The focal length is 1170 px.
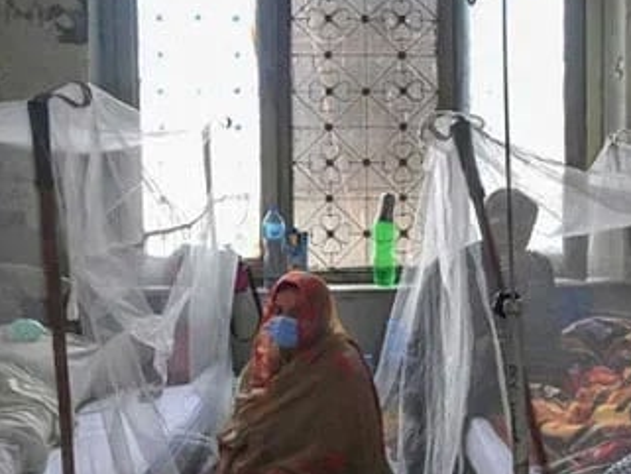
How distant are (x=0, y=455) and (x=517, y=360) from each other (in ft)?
3.80

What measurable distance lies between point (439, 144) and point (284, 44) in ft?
4.46

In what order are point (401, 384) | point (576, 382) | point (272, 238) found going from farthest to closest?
point (272, 238) > point (401, 384) > point (576, 382)

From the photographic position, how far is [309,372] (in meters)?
2.97

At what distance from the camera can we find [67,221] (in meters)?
2.32

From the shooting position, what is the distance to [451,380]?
2630 mm

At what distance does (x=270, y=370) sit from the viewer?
10.2 feet

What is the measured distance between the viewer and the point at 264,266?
162 inches

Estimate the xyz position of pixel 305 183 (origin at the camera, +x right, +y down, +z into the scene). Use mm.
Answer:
(-32, -187, 4181)

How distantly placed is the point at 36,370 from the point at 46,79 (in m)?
1.32

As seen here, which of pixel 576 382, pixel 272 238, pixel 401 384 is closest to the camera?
pixel 576 382

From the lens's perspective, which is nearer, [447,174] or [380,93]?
[447,174]

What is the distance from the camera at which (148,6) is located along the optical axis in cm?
416

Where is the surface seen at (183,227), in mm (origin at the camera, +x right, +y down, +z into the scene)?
(-367, -27, 3392)

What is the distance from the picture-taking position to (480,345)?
252 cm

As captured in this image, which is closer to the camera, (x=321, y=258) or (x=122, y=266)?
(x=122, y=266)

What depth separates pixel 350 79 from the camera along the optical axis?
416 centimetres

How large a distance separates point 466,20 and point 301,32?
58cm

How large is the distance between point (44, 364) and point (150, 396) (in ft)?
1.03

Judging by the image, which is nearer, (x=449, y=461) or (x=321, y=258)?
(x=449, y=461)

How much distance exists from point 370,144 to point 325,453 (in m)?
1.60

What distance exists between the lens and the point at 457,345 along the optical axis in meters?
2.61

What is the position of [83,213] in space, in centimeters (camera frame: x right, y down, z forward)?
(-46, -5, 242)
